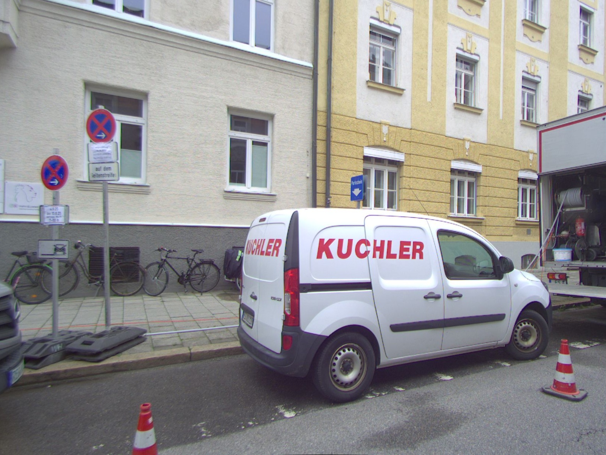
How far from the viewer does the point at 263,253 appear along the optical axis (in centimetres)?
362

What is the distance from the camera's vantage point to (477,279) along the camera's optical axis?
4.18 m

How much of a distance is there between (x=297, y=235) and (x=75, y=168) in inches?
266

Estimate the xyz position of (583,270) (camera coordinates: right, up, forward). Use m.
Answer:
(6.02, -0.88, 7.61)

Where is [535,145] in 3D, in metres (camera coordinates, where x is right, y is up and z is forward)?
(4.82, 1.63, 7.44)

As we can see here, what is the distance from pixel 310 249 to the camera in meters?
3.41

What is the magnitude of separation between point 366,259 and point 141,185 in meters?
6.64

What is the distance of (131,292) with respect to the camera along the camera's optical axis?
8299mm

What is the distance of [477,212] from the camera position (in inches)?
521

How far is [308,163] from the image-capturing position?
1030 centimetres

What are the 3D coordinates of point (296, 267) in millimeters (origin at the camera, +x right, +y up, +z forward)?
(-56, -340, 3309)

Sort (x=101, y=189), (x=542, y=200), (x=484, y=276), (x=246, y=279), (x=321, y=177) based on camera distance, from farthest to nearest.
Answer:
(x=321, y=177) → (x=101, y=189) → (x=542, y=200) → (x=484, y=276) → (x=246, y=279)

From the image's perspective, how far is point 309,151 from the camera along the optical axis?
10.3 m

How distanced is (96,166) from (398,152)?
9048 mm

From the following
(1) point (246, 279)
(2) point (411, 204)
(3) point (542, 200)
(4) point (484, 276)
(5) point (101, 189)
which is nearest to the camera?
(1) point (246, 279)

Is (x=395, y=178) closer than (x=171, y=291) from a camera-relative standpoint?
No

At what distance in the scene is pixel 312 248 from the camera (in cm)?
341

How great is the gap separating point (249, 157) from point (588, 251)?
8064 millimetres

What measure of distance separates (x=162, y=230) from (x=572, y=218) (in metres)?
8.90

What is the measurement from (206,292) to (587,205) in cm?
918

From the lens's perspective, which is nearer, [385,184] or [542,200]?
[542,200]

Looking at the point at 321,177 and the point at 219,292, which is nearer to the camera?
the point at 219,292

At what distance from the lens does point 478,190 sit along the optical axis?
13.3m
